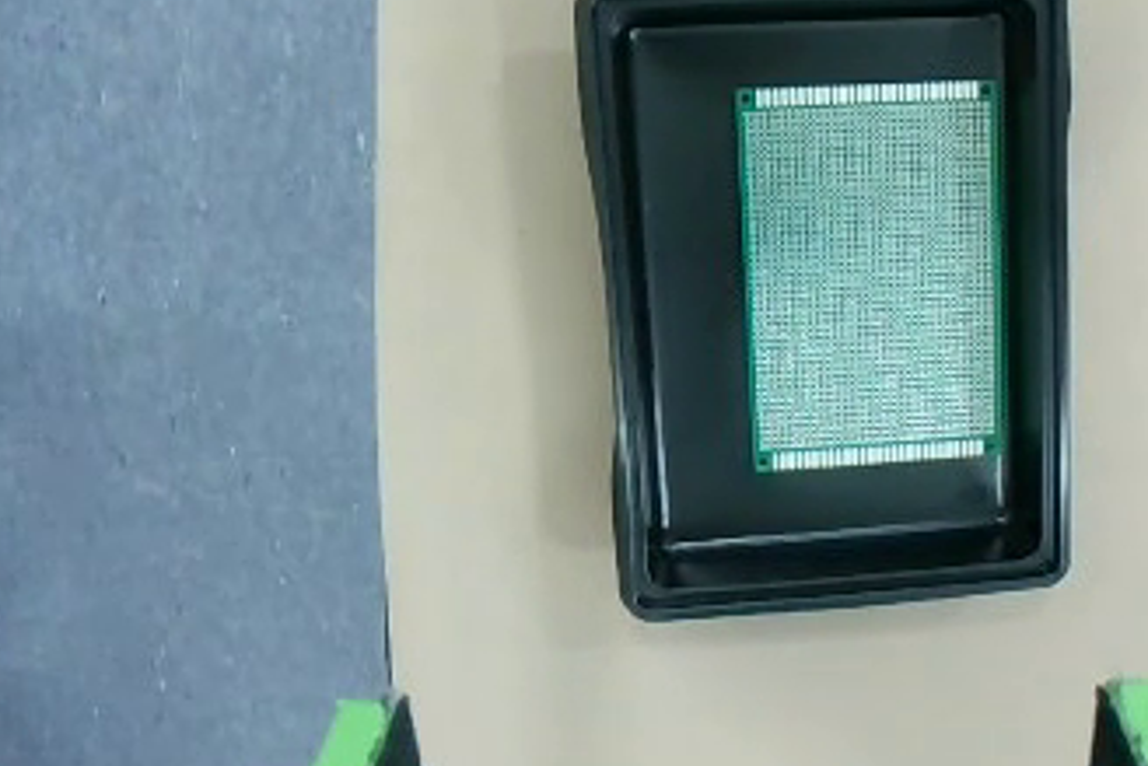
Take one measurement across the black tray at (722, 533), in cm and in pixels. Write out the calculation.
Physical size ≈ 13.1 cm
Edges: (611, 299), (1065, 269)
Size in the image = √((1065 − 611)² + (299 − 269)²) = 455 px
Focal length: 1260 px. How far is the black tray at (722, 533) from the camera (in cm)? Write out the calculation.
Depth = focal length × physical size / size in the image = 1260 × 13.1 / 455 = 36.3 cm
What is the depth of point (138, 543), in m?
1.287
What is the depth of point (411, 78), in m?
0.368
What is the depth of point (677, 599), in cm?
37.5
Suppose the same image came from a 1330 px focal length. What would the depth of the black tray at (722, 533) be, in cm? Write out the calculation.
Depth = focal length × physical size / size in the image = 1330 × 13.1 / 455 = 38.3 cm
